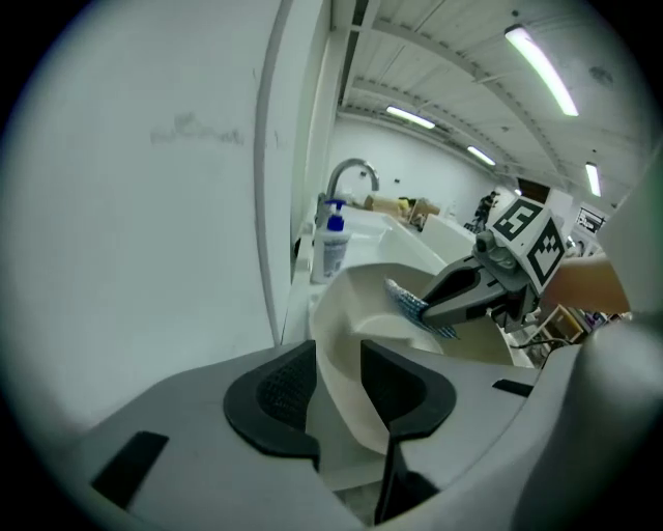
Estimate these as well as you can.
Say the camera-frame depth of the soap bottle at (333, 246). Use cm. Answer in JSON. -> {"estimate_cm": 28.5}
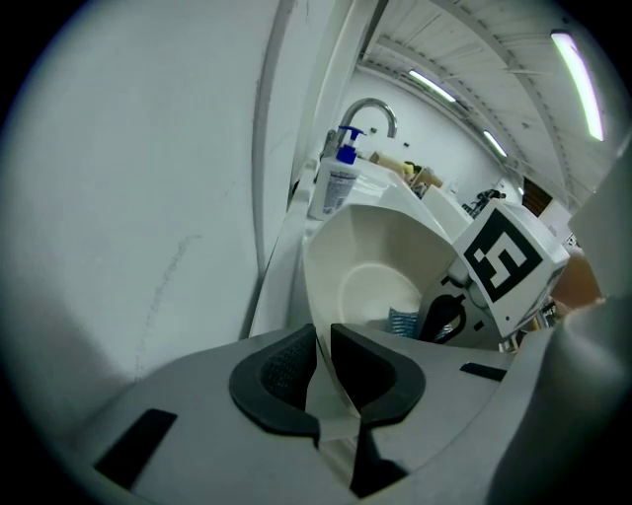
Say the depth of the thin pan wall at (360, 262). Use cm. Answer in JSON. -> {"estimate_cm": 24.6}
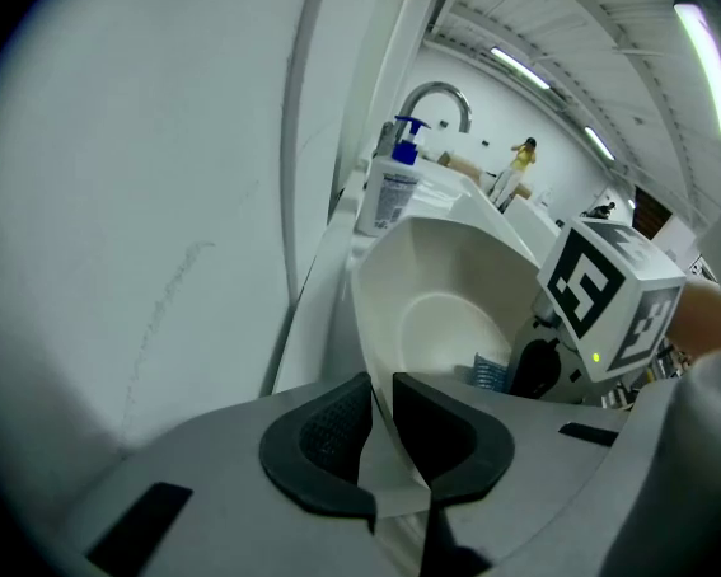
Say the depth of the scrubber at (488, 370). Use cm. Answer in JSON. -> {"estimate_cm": 18.1}
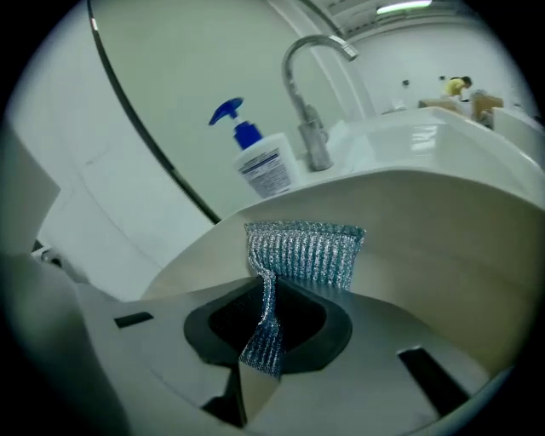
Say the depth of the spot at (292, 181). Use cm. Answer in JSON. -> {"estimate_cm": 14.6}
